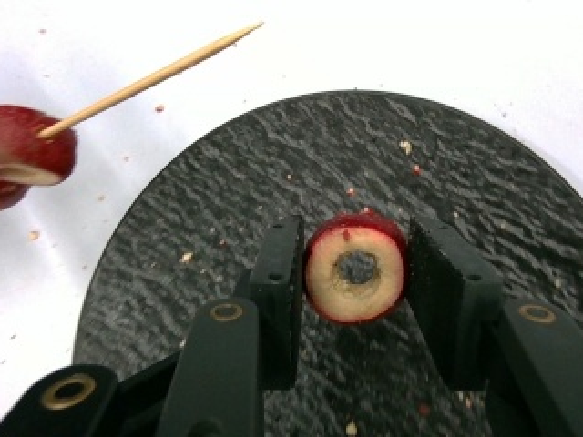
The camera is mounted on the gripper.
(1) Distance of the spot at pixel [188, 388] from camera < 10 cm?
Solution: Yes.
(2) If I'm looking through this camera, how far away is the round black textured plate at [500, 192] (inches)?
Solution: 5.7 in.
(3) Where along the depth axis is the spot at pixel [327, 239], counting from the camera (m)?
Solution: 0.091 m.
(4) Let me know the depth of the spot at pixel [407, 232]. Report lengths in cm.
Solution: 15.3 cm.
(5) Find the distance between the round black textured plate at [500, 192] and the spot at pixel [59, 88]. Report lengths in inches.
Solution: 9.6 in.
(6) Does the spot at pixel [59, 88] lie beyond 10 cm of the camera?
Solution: Yes.
